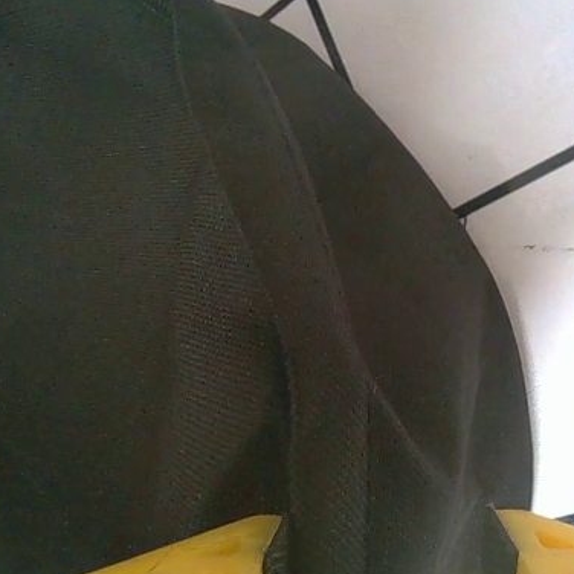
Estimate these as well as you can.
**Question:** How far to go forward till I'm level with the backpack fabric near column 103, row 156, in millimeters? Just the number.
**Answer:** 98

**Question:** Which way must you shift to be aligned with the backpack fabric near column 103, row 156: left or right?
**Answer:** left

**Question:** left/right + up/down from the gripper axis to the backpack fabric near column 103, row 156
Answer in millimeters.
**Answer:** left by 76 and up by 40

